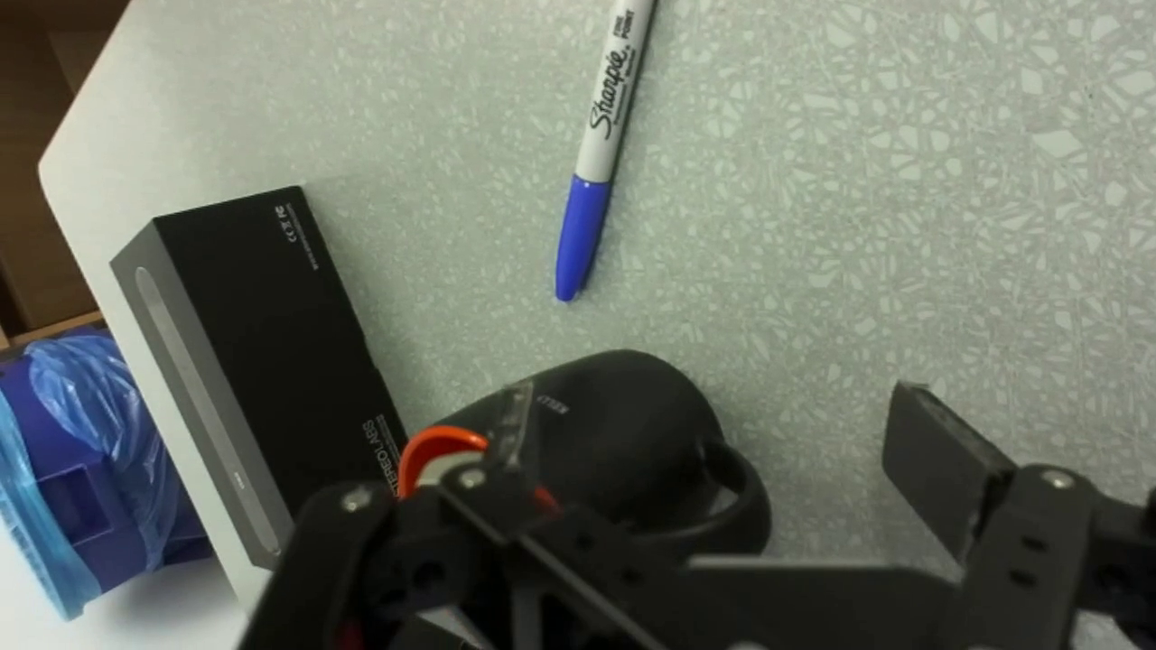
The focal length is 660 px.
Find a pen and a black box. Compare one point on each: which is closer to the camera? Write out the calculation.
Pen: pixel (588, 199), depth ≈ 23.1 cm
Black box: pixel (227, 273), depth ≈ 33.1 cm
Comparison: 23.1 < 33.1
Closer: pen
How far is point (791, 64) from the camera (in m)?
0.18
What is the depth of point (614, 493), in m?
0.18
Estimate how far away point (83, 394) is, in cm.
136.9
